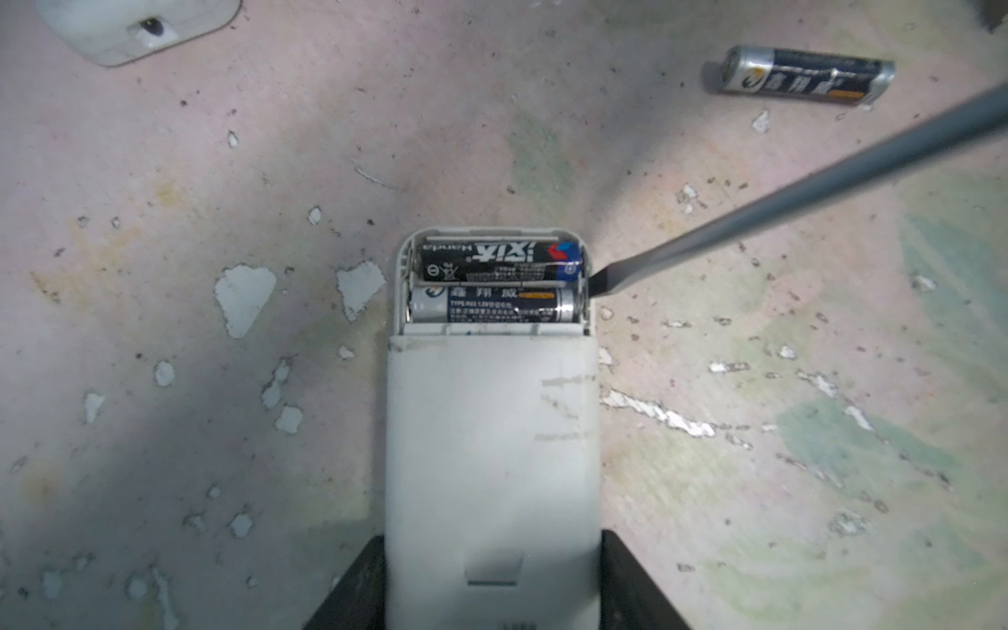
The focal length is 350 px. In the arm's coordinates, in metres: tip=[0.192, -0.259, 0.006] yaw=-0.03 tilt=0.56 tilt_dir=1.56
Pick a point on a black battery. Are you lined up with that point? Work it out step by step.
Black battery: pixel (453, 261)
Where the gripper would land: (487, 549)
Gap right in the image ≈ -0.009 m
Gap up in the image ≈ 0.071 m
Image right, in the arm's axes = (cos(yaw), sin(yaw)) = (cos(-0.03), sin(-0.03)) = (1.000, -0.030)
Image up, in the arm's axes = (-sin(yaw), cos(yaw)) = (0.030, 1.000)
Move = gap right × image right + gap up × image up = -0.009 × (1.000, -0.030) + 0.071 × (0.030, 1.000) = (-0.007, 0.071) m
Target = tip + move = (0.192, -0.259) + (-0.007, 0.071) = (0.185, -0.188) m
Distance to move = √((-0.007)² + 0.071²) = 0.071 m
Lined up (within 0.02 m)? 0.071 ≥ 0.02, so no
